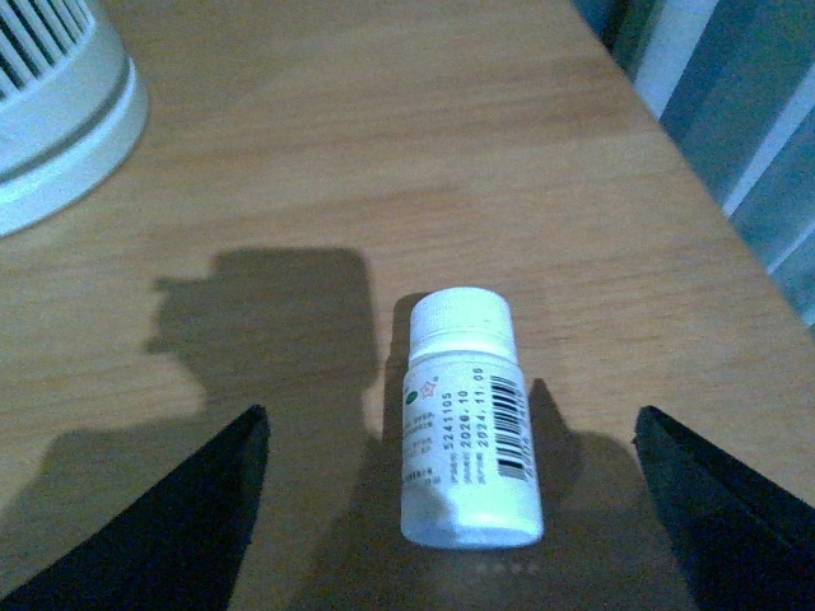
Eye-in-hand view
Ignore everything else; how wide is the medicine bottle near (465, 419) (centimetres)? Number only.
2.9
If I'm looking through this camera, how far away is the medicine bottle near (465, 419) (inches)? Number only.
4.4
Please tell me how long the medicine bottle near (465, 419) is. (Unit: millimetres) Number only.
63
